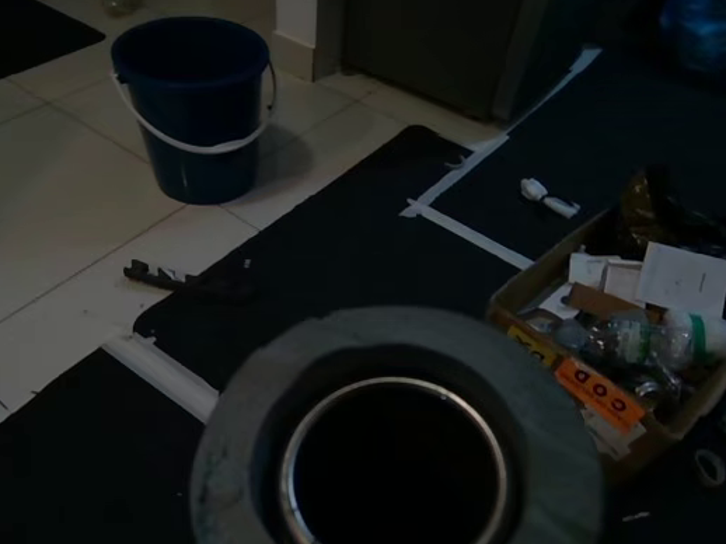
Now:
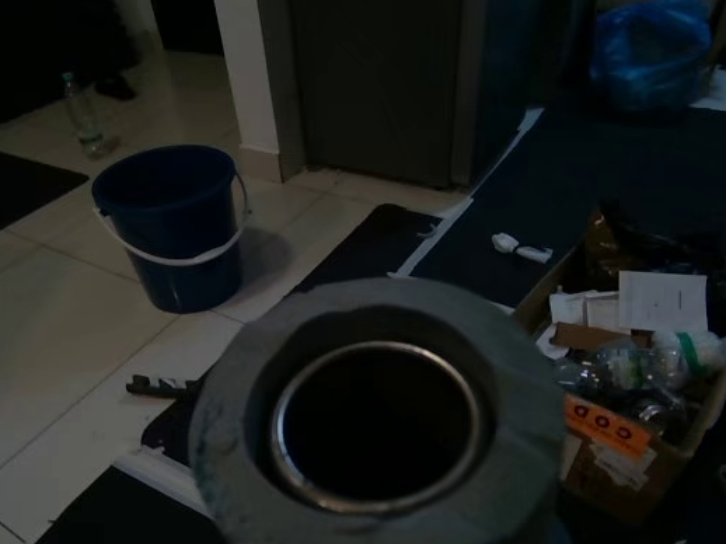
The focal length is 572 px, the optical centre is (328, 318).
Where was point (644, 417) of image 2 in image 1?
[639, 392]
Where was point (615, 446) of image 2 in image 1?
[607, 416]
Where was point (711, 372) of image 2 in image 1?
[714, 359]
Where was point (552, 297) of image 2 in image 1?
[573, 256]
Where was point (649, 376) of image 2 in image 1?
[654, 353]
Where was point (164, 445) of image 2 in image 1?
[156, 335]
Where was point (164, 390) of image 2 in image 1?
[162, 280]
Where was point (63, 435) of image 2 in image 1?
[54, 308]
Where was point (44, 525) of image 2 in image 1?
[26, 395]
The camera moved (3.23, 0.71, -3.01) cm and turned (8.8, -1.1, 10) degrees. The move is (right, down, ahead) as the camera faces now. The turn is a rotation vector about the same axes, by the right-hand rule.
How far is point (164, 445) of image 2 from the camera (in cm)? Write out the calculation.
In image 1: (156, 335)
Lens distortion: small
With the camera's turn undone = (156, 335) rotated by (-8.8, 1.1, -10) degrees = (178, 453)
Shift in x = 178 - 164 = 14 px
Pixels from centre = 178 - 328 = -150 px
Depth = (focal length * move right - pixels from centre * move ahead) / shift = (572 * 3.23 - (-150) * (-3.01)) / 14 = (1847.56 - 451.5) / 14 = 1396.06 / 14 = 99.7 cm
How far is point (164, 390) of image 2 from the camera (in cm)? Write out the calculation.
In image 1: (162, 280)
Lens distortion: small
With the camera's turn undone = (162, 280) rotated by (-8.8, 1.1, -10) degrees = (177, 396)
Shift in x = 177 - 164 = 13 px
Pixels from centre = 177 - 328 = -151 px
Depth = (focal length * move right - pixels from centre * move ahead) / shift = (572 * 3.23 - (-151) * (-3.01)) / 13 = (1847.56 - 454.51) / 13 = 1393.05 / 13 = 107.2 cm
